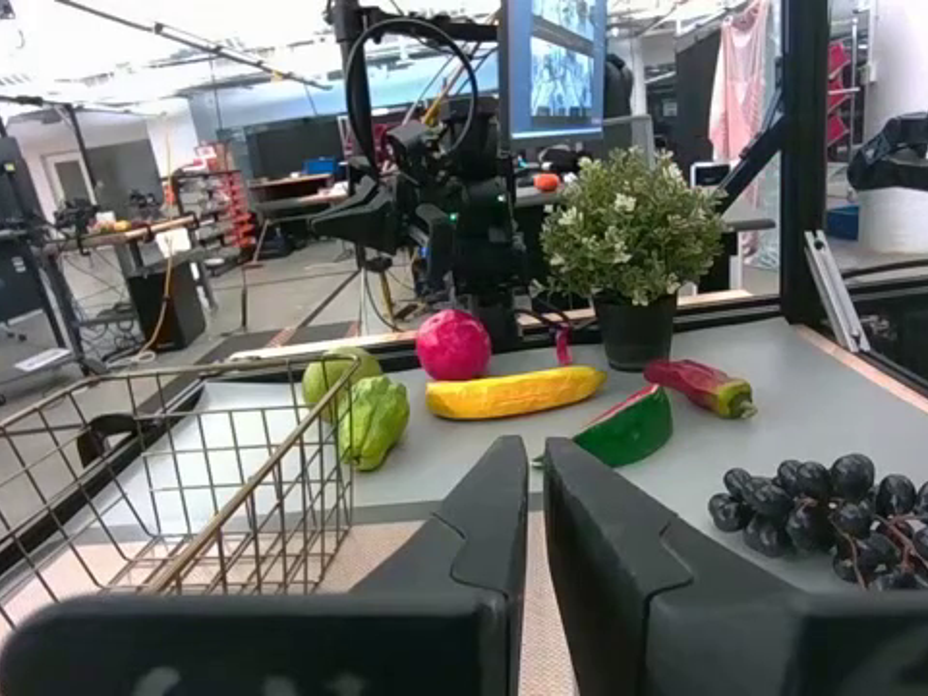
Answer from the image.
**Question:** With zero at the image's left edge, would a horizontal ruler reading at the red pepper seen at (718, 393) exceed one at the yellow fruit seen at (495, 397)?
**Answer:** Yes

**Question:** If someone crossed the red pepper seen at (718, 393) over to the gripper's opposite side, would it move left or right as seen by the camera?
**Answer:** Left

